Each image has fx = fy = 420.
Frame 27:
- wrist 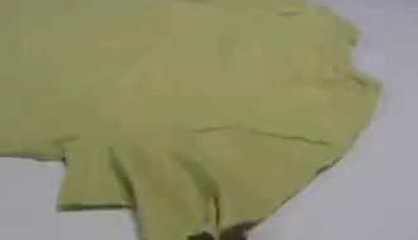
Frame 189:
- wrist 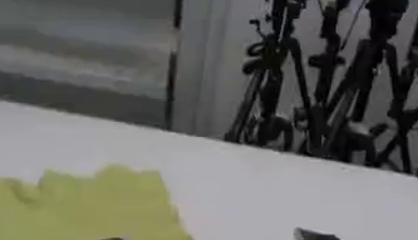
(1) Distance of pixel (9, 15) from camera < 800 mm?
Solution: no
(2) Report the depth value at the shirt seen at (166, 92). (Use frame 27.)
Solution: 383 mm
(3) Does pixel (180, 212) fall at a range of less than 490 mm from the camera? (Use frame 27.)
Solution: yes
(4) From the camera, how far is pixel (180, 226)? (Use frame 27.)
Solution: 239 mm
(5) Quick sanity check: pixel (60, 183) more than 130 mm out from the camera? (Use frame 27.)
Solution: yes
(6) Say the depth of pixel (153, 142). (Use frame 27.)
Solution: 312 mm
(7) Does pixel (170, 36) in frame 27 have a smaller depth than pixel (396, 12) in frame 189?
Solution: yes
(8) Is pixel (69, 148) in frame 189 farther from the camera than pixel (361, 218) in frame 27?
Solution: yes
